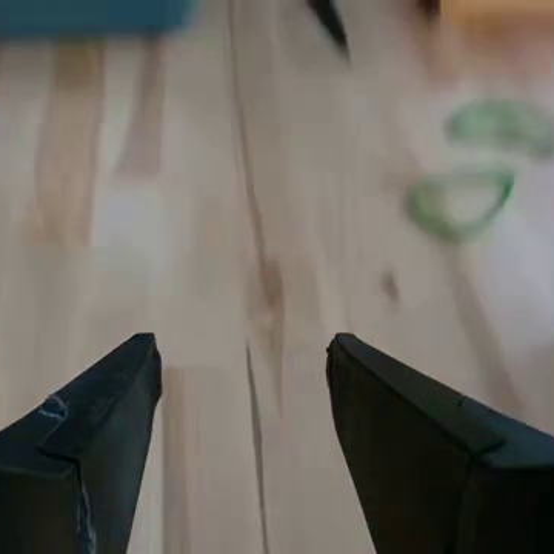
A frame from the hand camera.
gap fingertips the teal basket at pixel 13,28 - 383 mm.
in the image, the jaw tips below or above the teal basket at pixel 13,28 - Below.
